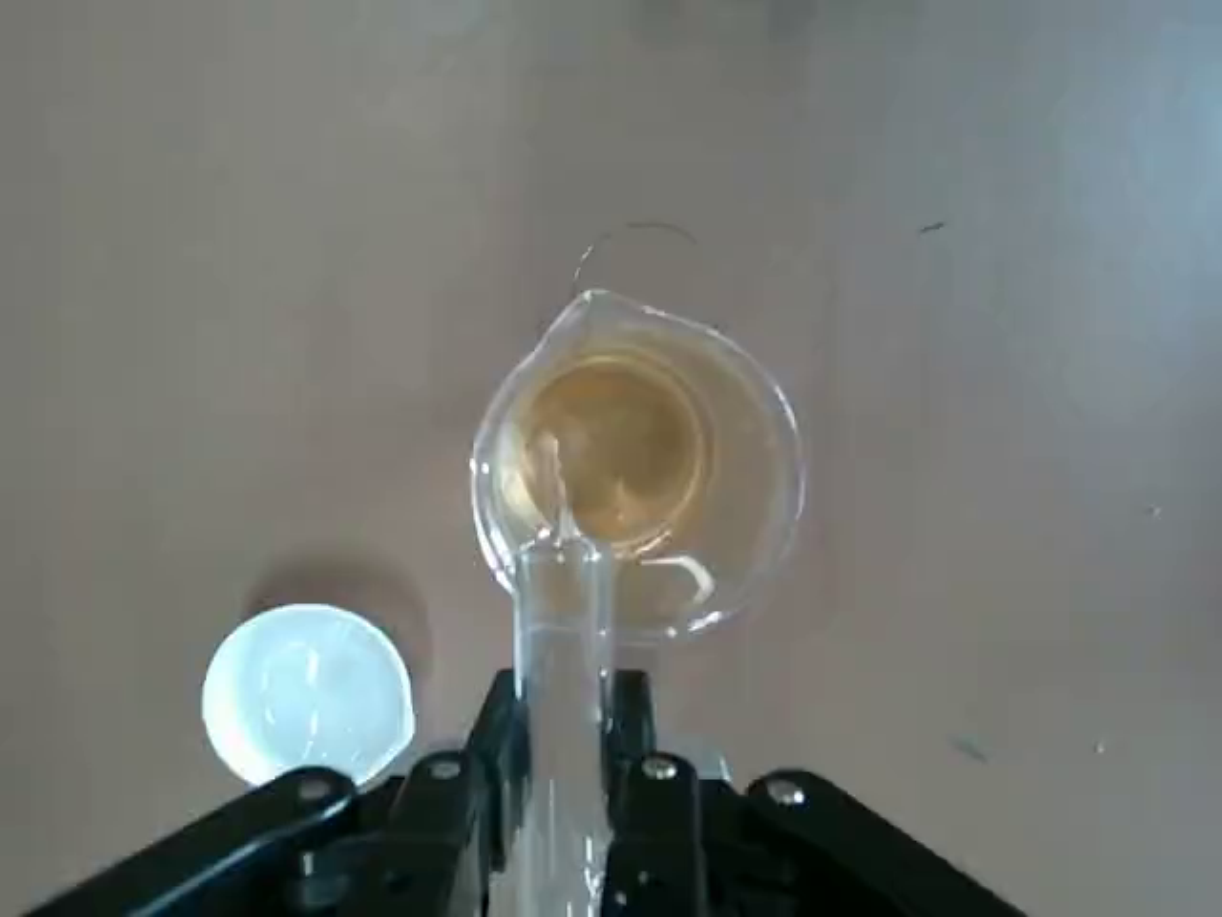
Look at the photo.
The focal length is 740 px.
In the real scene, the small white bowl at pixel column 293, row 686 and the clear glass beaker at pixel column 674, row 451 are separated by 15.0 cm, point to point.
